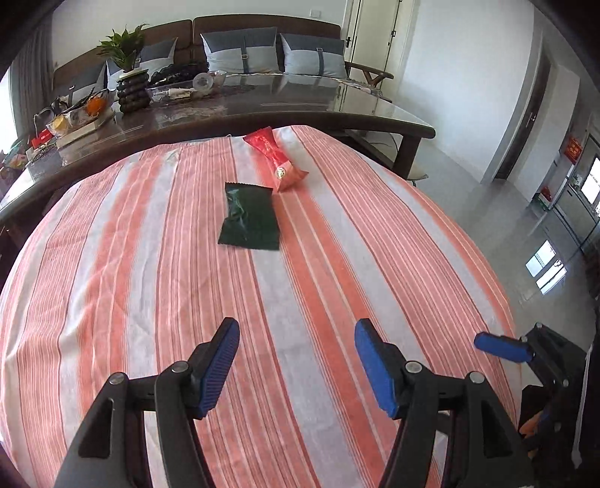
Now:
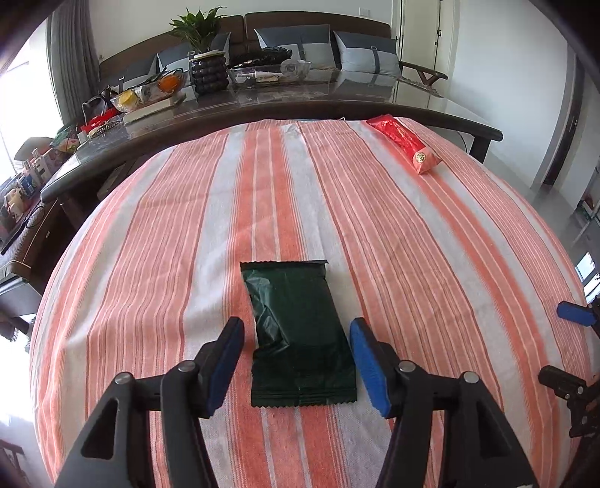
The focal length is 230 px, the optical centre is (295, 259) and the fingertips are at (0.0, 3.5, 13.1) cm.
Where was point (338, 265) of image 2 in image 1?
[149, 303]
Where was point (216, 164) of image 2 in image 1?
[101, 202]
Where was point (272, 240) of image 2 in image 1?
[112, 279]
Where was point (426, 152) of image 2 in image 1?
[286, 167]
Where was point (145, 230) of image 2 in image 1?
[48, 268]
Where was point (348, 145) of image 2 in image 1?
[213, 168]
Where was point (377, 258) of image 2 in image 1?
[179, 296]
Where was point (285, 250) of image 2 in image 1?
[117, 289]
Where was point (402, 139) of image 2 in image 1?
[268, 154]
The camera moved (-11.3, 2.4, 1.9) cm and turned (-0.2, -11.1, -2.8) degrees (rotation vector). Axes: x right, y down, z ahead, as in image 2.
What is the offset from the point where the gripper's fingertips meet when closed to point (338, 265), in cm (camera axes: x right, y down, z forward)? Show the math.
In image 1: (149, 303)
Lens distortion: too large to triangulate
Estimated depth ≈ 15.0 cm
Right of the camera = (x - centre x) · depth / focal length = (338 - 295) · 15.0 / 230 = 2.8 cm
Down from the camera = (y - centre y) · depth / focal length = (265 - 259) · 15.0 / 230 = 0.4 cm
Offset = (right, down, depth) - fingertips = (2.8, 0.4, 15.0) - (0.0, 3.5, 13.1) = (2.8, -3.1, 1.9) cm
Between the fingers? no
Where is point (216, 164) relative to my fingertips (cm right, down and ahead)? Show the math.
In image 1: (101, 202)
Lens distortion: too large to triangulate
Estimated depth ≈ 23.9 cm
Right of the camera ≈ -9.1 cm
Down from the camera ≈ -10.9 cm
Offset = (right, down, depth) - fingertips = (-9.1, -10.9, 23.9) - (0.0, 3.5, 13.1) = (-9.1, -14.4, 10.8) cm
Between the fingers? no
